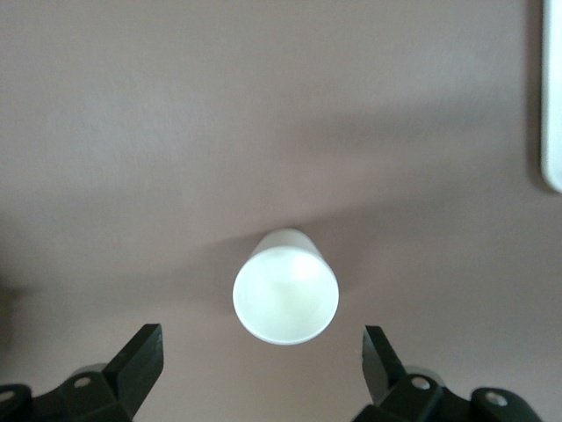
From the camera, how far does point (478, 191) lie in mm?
318

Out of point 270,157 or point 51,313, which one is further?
point 51,313

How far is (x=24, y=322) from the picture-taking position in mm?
337

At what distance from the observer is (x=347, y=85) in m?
0.293

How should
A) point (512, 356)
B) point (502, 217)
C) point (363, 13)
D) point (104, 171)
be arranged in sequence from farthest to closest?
point (512, 356), point (502, 217), point (104, 171), point (363, 13)

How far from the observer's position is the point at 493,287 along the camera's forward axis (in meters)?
0.342

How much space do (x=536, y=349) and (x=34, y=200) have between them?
1.720 feet

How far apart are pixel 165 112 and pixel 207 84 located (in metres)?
0.044

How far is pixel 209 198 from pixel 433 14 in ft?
0.812

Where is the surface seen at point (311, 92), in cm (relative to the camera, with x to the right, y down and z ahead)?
(2.4, -10.5, 29.3)

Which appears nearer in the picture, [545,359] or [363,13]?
[363,13]

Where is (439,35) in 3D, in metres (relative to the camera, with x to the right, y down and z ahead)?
(0.132, -0.151, 0.285)

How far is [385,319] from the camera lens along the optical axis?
347 millimetres

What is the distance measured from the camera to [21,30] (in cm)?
27.5

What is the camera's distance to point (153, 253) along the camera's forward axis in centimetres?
32.4

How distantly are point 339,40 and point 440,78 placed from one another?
3.70 inches

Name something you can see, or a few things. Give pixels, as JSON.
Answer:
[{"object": "cup", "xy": [286, 294]}]

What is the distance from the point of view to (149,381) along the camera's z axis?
0.138 metres
